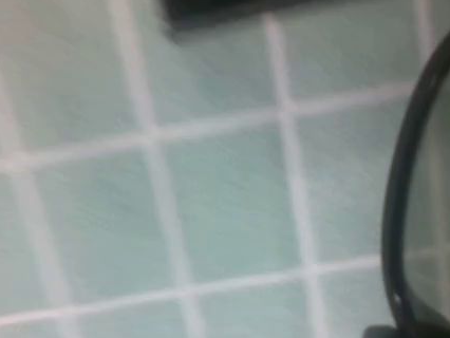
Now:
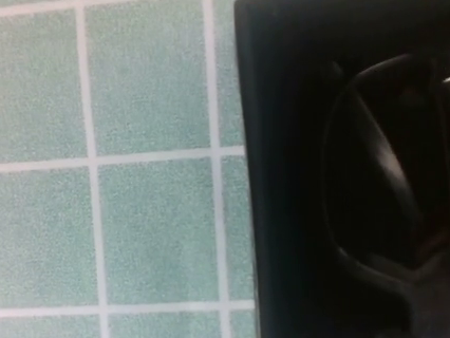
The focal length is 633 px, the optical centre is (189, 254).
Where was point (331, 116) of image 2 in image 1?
out of view
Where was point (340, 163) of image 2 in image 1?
out of view
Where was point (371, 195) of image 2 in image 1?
out of view
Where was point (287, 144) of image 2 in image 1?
out of view
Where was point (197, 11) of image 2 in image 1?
out of view
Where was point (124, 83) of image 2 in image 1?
out of view
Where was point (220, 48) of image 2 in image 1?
out of view
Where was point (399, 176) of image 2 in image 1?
out of view
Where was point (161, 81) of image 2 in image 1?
out of view
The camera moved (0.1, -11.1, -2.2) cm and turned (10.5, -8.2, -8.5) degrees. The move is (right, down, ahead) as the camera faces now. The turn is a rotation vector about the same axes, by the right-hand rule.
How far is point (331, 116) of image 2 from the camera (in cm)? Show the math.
In image 1: out of view, so can't triangulate
Estimated depth ≈ 18.9 cm
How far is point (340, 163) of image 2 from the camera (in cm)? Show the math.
In image 1: out of view, so can't triangulate
Estimated depth ≈ 18.9 cm
